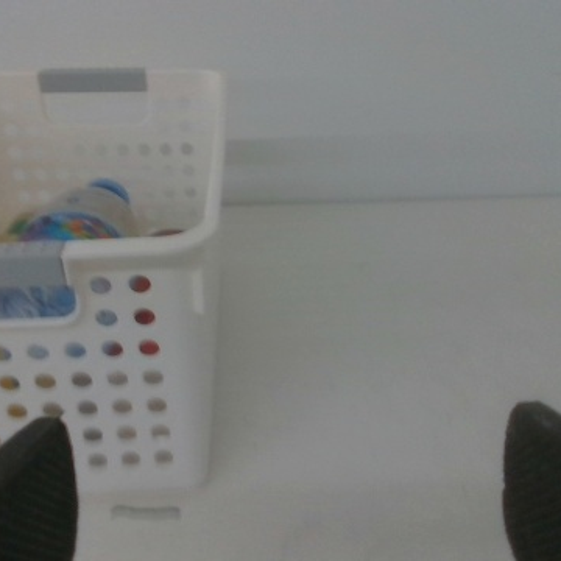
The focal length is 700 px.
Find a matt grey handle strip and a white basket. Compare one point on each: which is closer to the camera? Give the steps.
Matt grey handle strip: at (92, 81), depth ≈ 47.7 cm
White basket: at (158, 281), depth ≈ 26.4 cm
Comparison: 26.4 < 47.7
Answer: white basket
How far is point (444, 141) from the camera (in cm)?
62.0
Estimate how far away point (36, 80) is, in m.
0.476
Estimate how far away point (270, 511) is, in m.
0.333
